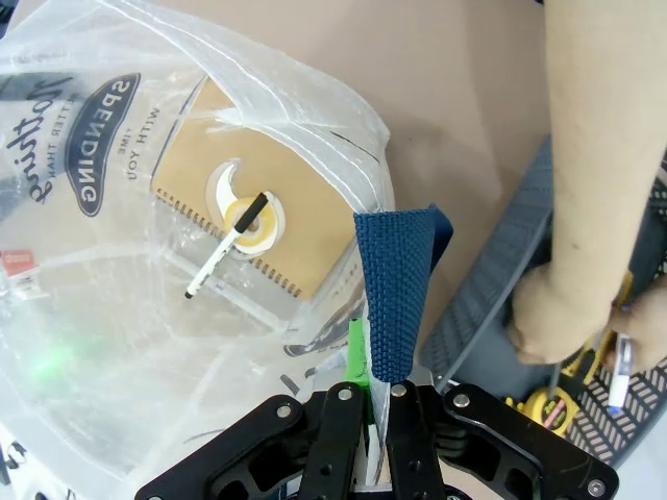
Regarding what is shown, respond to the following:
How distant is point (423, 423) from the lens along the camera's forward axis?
90 millimetres

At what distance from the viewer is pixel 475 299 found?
0.941 feet

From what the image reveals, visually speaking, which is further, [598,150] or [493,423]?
[598,150]

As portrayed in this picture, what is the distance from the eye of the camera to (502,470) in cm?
8.4

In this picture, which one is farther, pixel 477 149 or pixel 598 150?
pixel 477 149

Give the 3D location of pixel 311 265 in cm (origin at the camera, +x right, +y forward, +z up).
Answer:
(-2.1, 33.6, -0.7)

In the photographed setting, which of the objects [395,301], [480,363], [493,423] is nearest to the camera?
[493,423]

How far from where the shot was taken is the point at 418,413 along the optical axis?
9.4 cm

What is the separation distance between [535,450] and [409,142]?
1.025 ft

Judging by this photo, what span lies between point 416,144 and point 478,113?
71 millimetres

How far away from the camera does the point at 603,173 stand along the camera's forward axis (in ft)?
0.548

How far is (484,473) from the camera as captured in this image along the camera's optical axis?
0.302 feet

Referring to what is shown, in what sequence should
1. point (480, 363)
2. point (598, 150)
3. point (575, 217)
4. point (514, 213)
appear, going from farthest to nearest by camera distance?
point (480, 363), point (514, 213), point (575, 217), point (598, 150)

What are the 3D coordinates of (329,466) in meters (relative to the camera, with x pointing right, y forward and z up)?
(-0.001, 0.080, -0.049)

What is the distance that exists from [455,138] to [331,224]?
0.147 meters

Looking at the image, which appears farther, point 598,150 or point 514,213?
point 514,213

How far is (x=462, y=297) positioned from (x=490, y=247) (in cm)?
5.3

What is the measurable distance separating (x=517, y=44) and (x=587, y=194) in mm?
225

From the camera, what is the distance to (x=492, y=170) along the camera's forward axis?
338mm

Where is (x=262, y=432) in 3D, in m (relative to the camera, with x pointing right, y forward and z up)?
(-0.019, 0.091, -0.046)

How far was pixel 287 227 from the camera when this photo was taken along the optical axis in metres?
0.329

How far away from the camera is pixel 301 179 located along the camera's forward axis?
0.321 metres

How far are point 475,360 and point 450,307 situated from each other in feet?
0.232
